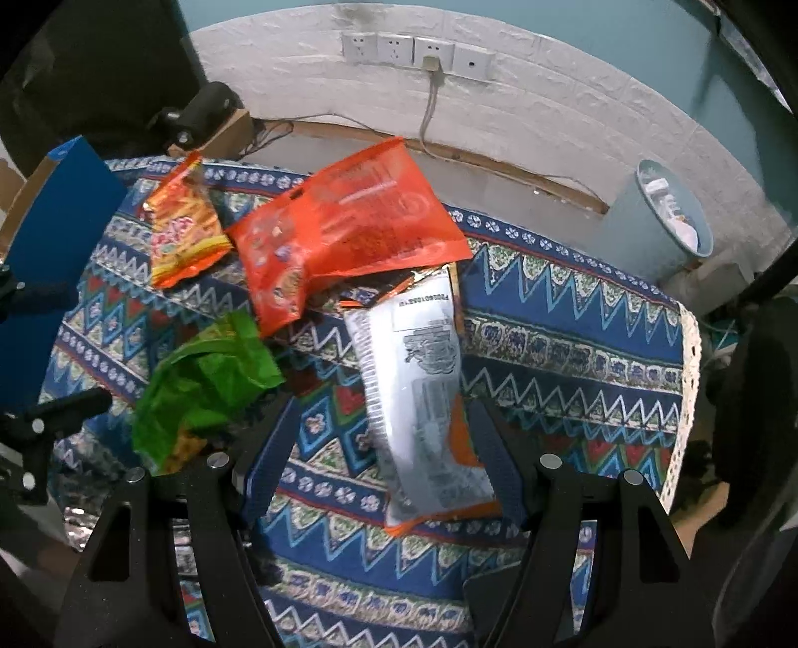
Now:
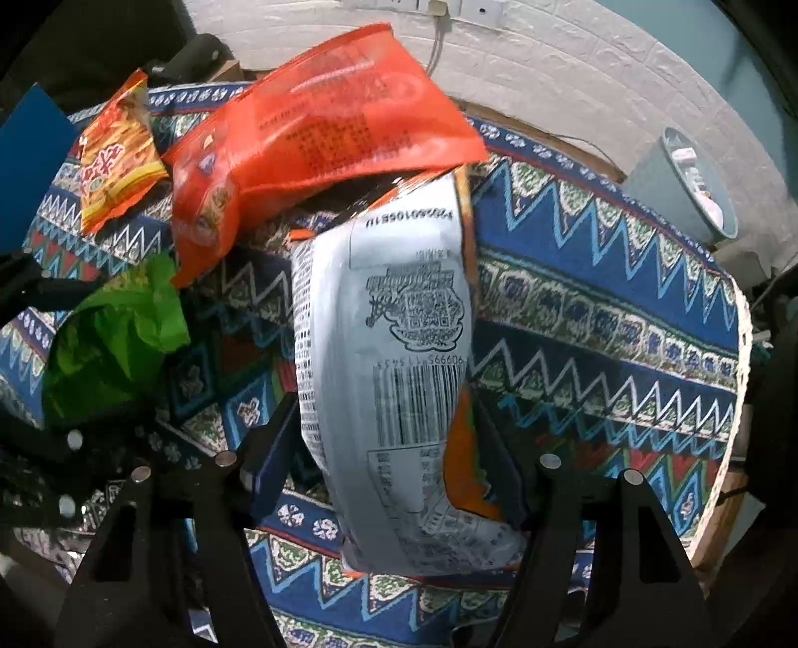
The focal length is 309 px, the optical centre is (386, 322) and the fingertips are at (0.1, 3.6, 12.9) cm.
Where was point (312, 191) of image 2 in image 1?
[358, 275]
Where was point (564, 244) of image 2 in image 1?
[526, 300]
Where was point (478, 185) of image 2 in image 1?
[465, 265]
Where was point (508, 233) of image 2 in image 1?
[486, 296]
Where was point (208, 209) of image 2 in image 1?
[284, 284]
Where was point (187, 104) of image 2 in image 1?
[239, 184]
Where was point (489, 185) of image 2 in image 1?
[473, 264]
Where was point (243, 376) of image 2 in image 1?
[311, 398]
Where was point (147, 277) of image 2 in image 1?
[234, 331]
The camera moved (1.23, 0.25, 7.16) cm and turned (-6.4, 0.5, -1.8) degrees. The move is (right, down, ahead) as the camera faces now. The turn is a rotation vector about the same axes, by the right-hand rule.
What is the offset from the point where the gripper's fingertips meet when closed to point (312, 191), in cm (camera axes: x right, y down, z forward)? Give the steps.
Same point in image 1: (358, 275)
Lens distortion: too large to triangulate
Depth ≈ 11.4 cm
Right of the camera ≈ -3.0 cm
Down from the camera ≈ -5.3 cm
From the fingertips = (right, down, depth) - fingertips = (-3.0, -5.3, 11.4) - (0.1, 3.6, 12.9) = (-3.1, -8.9, -1.5) cm
Between the fingers? no
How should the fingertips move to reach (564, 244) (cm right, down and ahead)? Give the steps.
Same point in image 1: (526, 300)
Lens distortion: too large to triangulate
Depth ≈ 12.4 cm
Right of the camera ≈ 8.4 cm
Down from the camera ≈ -3.6 cm
From the fingertips = (right, down, depth) - fingertips = (8.4, -3.6, 12.4) - (0.1, 3.6, 12.9) = (8.3, -7.2, -0.5) cm
Between the fingers? no
